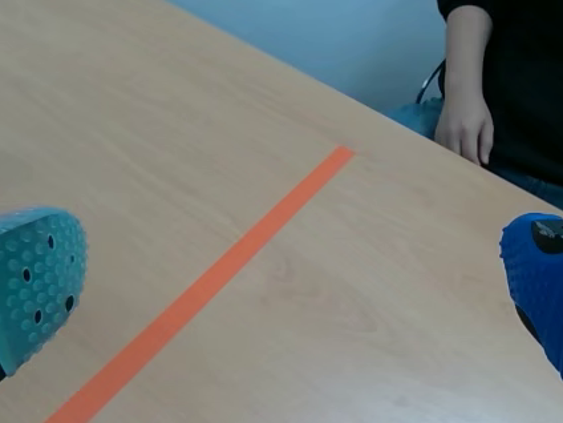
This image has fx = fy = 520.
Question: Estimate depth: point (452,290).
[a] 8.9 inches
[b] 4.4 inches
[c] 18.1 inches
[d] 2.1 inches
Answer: c

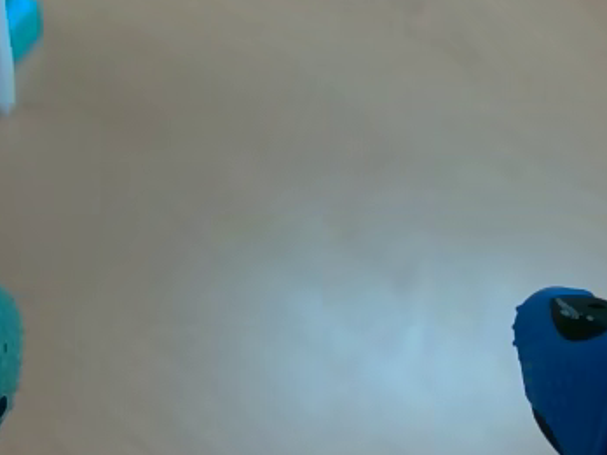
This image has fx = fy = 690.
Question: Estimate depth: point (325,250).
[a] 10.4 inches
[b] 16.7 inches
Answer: a

